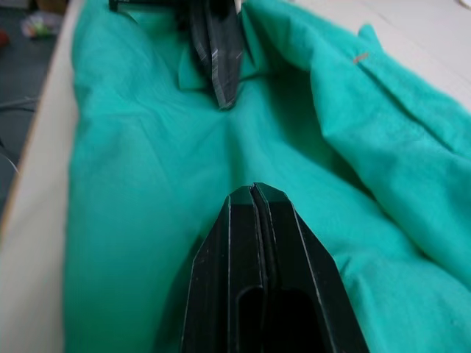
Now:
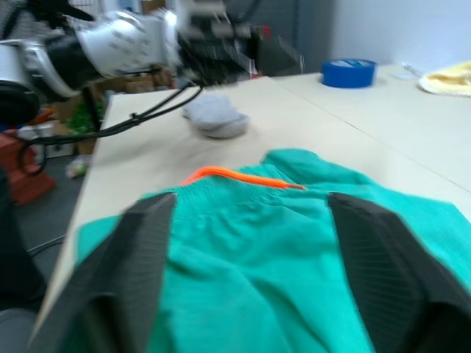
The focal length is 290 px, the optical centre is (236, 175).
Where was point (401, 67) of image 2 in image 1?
out of view
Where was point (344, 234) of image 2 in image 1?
on the gripper
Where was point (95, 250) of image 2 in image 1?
on the gripper
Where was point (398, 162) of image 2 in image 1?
[428, 66]
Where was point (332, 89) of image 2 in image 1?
out of view
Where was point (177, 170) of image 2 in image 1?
hidden
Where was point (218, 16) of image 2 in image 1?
out of view
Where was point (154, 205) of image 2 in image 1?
on the gripper
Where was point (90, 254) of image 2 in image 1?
on the gripper
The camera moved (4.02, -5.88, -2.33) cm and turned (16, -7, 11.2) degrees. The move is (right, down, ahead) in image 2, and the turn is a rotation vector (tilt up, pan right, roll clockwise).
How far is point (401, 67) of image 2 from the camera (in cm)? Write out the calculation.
In image 1: out of view, so can't triangulate
Depth ≈ 74.6 cm
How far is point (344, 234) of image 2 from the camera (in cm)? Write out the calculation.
In image 1: it moves with the camera, so can't triangulate
Depth ≈ 8.8 cm
